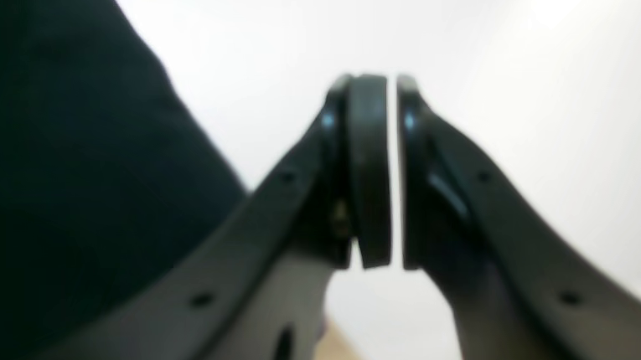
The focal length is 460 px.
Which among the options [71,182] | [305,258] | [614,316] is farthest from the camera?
[71,182]

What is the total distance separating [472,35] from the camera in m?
0.259

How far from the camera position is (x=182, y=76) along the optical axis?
23.5 centimetres

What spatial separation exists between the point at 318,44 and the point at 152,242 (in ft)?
0.415

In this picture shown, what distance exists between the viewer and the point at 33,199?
8.37 inches

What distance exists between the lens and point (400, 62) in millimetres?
249

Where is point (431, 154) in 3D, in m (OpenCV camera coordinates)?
(0.023, -0.005, 0.091)

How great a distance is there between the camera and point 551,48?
263 millimetres

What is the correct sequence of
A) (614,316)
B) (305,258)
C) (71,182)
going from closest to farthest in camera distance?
(614,316) → (305,258) → (71,182)

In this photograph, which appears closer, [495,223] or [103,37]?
[495,223]

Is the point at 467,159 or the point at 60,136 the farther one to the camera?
the point at 60,136

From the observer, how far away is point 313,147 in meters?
0.094

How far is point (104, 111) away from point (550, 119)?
23.4cm

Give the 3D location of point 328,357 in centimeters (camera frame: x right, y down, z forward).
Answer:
(0.5, 7.7, 20.9)

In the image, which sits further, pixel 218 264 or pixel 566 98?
pixel 566 98

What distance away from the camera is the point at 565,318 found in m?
0.051

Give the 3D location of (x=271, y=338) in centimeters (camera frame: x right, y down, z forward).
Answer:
(-0.7, 2.3, 7.0)

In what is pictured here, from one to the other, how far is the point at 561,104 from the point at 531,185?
58 millimetres

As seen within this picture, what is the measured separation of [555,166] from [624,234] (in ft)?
0.176

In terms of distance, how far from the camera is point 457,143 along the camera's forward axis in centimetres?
8.8

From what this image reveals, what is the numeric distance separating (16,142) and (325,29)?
0.153 metres

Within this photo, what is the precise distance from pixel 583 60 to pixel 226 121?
217 millimetres

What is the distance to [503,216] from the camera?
7.0 centimetres
